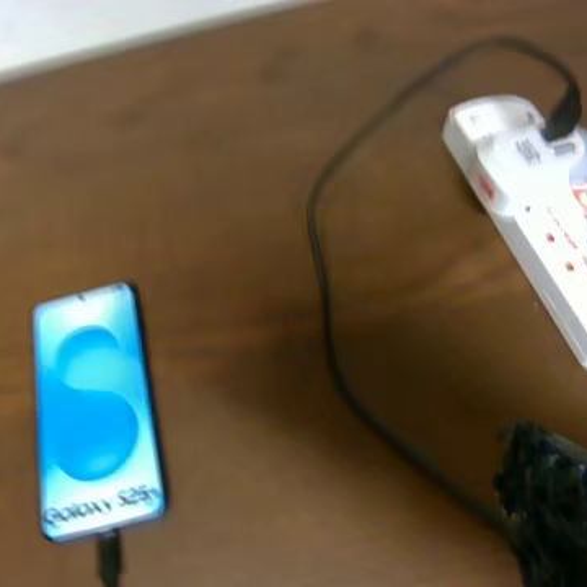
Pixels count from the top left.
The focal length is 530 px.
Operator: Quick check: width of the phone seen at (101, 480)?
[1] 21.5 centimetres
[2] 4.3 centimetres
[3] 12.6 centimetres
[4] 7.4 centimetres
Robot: [4] 7.4 centimetres
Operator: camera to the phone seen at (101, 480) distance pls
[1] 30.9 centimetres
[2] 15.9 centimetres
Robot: [1] 30.9 centimetres
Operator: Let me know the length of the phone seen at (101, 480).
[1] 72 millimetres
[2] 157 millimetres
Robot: [2] 157 millimetres
